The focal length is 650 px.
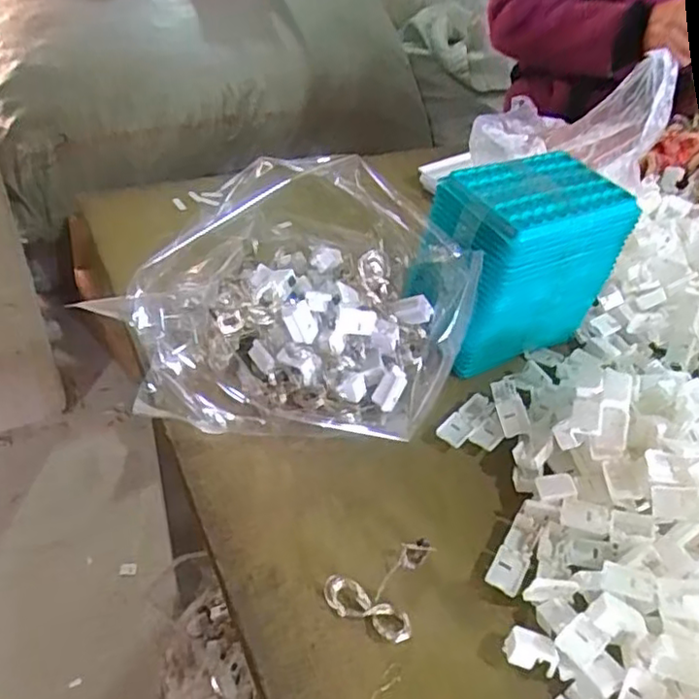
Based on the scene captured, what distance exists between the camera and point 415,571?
0.383 m

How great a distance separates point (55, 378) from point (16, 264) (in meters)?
0.270

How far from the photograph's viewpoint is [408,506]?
0.422 meters

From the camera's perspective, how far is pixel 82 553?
1.104 m

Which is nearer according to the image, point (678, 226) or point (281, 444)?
point (281, 444)

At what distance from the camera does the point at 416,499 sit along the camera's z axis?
42.7cm

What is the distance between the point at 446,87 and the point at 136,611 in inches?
54.22

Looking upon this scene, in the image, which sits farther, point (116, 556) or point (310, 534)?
point (116, 556)

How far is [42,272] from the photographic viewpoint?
1.405 metres

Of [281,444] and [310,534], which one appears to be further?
[281,444]

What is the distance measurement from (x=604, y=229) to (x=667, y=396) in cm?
12.6

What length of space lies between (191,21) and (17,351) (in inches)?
25.62

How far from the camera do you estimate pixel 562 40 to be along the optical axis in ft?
3.105

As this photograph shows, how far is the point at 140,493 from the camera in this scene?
3.890 feet

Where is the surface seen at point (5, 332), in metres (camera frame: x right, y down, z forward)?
(-0.581, -0.029, 1.095)

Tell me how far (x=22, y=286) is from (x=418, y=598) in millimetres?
918

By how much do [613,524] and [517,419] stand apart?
0.092m

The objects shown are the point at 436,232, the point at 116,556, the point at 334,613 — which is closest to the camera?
the point at 334,613

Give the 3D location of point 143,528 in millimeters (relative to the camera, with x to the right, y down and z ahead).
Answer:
(-361, 314, 1136)

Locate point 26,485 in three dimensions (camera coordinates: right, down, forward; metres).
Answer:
(-0.586, 0.247, 1.177)

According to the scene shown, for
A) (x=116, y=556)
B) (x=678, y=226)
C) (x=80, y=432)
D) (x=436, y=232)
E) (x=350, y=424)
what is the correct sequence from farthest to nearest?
(x=80, y=432) → (x=116, y=556) → (x=678, y=226) → (x=436, y=232) → (x=350, y=424)

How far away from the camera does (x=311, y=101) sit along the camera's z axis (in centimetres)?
133.0

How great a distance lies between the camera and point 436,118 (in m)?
1.659
